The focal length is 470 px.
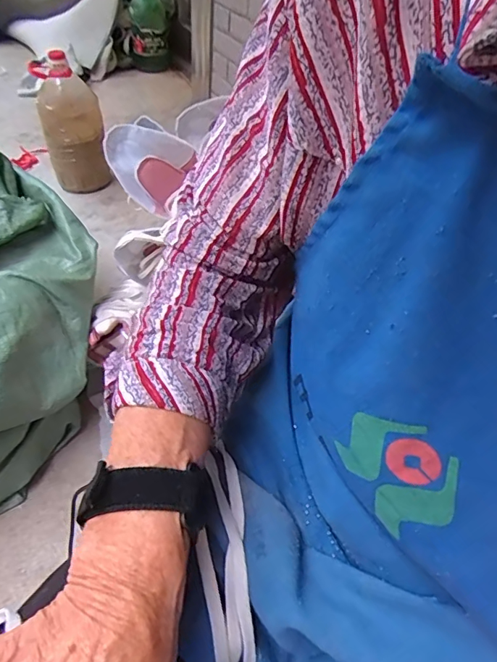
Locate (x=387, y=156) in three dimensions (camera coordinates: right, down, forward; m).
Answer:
(0.058, -0.073, 0.197)

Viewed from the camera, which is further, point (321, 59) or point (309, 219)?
point (309, 219)

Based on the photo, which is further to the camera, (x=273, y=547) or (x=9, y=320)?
(x=9, y=320)

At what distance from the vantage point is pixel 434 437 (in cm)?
21.9

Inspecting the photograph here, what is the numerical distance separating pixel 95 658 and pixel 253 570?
0.115m

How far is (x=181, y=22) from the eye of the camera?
7.209ft

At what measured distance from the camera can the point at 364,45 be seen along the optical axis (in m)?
0.192

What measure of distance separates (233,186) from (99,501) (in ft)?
0.601

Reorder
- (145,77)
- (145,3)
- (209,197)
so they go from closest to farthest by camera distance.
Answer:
(209,197) < (145,3) < (145,77)

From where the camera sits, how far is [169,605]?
0.219 m

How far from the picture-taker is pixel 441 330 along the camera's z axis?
201 millimetres

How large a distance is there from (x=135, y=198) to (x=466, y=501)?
2.626ft

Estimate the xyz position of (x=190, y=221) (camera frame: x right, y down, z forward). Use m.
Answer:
(-0.037, -0.068, 0.297)

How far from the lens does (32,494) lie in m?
0.734

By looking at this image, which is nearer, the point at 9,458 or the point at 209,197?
the point at 209,197

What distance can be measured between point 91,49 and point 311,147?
2333mm

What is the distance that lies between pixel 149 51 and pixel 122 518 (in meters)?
2.438

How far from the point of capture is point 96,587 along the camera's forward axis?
0.215m

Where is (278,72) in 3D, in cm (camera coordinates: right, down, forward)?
(1.5, -12.5, 22.9)

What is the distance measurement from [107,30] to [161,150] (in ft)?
5.501

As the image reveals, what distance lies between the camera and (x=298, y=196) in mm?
246

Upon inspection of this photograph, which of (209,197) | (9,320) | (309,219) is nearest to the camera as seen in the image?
(309,219)

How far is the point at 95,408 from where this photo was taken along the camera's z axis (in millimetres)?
839
